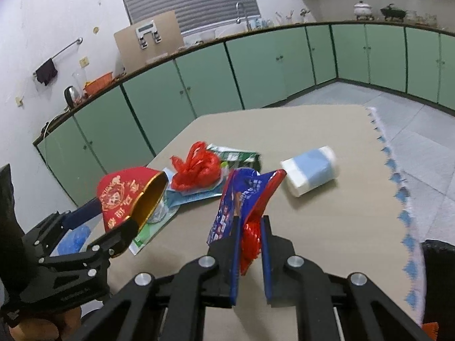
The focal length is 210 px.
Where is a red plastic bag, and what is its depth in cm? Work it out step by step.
Location: (200, 171)
Edge pixels: (175, 168), (220, 161)
Size in pixels = sqrt((220 - 175)^2 + (168 - 161)^2) = 46 px
Actual size: about 7.2 cm
Depth = focal length * actual size / size in pixels = 210 * 7.2 / 46 = 32.9 cm
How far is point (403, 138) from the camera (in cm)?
108.0
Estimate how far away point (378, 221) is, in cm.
21.8
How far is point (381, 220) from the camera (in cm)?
21.8
